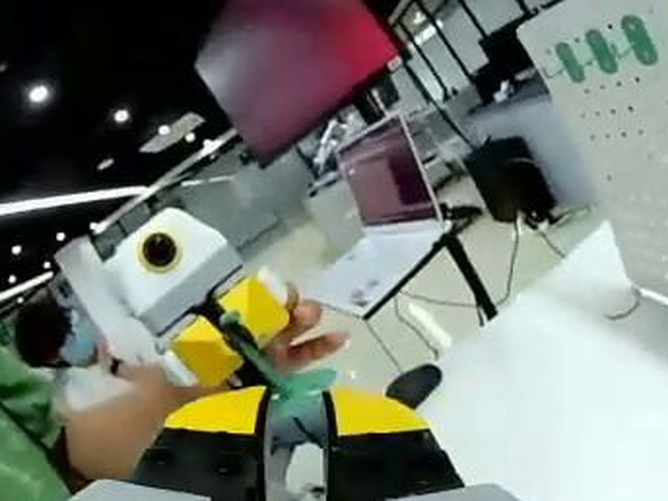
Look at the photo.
How far back from the lens is the point at (463, 325) (cm)? Use a full sentence.

The z-distance from the camera to the point at (463, 325) is 215 cm.

Check which of the point at (560, 235) and the point at (152, 133) is farther from the camera. Use a full sentence.

Of the point at (560, 235) and the point at (152, 133), the one farther from the camera is the point at (152, 133).

Find the depth of the point at (515, 177). I need it in cm. Use a full sentence.

The camera depth at the point at (515, 177) is 244 cm.

What depth would a depth sensor at the camera report for the point at (10, 237) (cm)? Use a full sentence.

The camera sees the point at (10, 237) at a depth of 426 cm.

depth from camera for the point at (451, 152)
I need it in cm. Use a full sentence.

The camera sees the point at (451, 152) at a depth of 473 cm.

From the camera, how far is the point at (301, 354) (cm)? Use a full sentence.

The range from the camera to the point at (301, 354) is 27 cm.

Measure how far the point at (301, 354) and the point at (463, 325) are from each other. I need it in cm. Use a full sentence.

The real-world distance between the point at (301, 354) and the point at (463, 325) is approximately 204 cm.

How far are the point at (560, 235) and the point at (515, 177) from each other (cm)? Use a full sentence.

The estimated distance from the point at (515, 177) to the point at (560, 235) is 50 cm.

